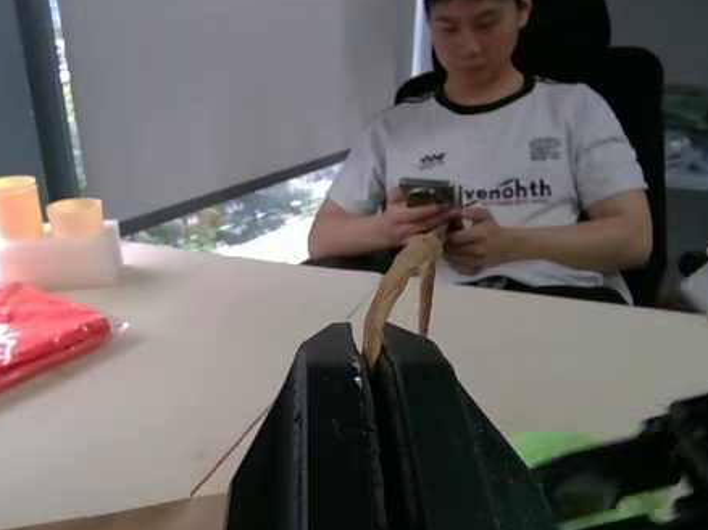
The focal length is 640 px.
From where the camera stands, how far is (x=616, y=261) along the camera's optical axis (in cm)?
104.7

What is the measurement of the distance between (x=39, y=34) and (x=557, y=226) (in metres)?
0.874

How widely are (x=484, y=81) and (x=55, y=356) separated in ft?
2.810

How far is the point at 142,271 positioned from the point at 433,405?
739 millimetres

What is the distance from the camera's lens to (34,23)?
3.200ft

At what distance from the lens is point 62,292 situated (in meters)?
0.681

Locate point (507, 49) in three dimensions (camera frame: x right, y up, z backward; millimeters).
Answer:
(250, 356, -1097)

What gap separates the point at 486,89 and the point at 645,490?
38.53 inches

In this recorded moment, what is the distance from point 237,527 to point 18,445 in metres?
0.431

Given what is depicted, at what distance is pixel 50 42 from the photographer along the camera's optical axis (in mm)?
988

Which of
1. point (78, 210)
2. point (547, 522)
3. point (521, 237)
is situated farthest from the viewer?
point (521, 237)

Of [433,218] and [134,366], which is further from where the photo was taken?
[433,218]

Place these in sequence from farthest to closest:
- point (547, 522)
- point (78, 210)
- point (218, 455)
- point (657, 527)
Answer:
1. point (78, 210)
2. point (218, 455)
3. point (657, 527)
4. point (547, 522)

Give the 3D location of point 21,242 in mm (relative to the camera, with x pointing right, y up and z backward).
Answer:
(-363, 26, -666)

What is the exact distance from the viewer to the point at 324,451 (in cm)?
6.3

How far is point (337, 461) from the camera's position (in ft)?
0.205

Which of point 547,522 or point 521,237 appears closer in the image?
point 547,522

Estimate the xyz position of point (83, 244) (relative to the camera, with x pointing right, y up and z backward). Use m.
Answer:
(-0.298, 0.024, -0.678)

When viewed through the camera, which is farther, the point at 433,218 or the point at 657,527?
the point at 433,218

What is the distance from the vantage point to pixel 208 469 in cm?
39.6

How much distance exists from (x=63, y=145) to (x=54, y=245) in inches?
16.84

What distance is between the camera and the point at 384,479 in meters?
0.067

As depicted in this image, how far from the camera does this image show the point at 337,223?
1.169 m
